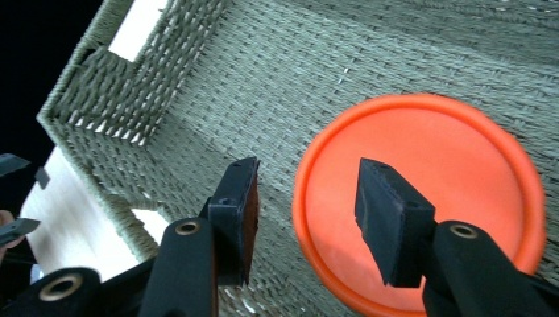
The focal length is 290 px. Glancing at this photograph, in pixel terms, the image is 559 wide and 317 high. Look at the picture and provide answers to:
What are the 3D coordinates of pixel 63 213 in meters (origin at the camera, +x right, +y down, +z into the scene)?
(-0.330, 0.084, 0.436)

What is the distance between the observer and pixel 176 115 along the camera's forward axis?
1.135ft

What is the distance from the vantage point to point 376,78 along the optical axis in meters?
0.237

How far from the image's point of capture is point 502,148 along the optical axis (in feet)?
0.572

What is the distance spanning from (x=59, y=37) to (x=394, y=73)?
58.6 centimetres

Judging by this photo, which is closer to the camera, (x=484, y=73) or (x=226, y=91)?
(x=484, y=73)

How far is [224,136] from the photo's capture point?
302 mm

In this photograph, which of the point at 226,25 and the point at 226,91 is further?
the point at 226,25

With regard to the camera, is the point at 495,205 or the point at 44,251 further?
the point at 44,251

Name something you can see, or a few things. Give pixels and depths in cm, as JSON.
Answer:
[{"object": "orange plate", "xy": [460, 172], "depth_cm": 18.5}]

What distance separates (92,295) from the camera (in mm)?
52

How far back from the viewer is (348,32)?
0.259 m

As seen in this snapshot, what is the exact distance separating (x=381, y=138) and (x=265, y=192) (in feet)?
0.367

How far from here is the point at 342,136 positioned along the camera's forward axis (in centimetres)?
22.4

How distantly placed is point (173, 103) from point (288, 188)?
7.66 inches

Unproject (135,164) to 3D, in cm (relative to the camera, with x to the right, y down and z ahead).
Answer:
(-14.5, 0.6, 28.7)

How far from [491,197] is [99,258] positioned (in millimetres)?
424

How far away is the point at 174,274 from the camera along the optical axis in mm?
55
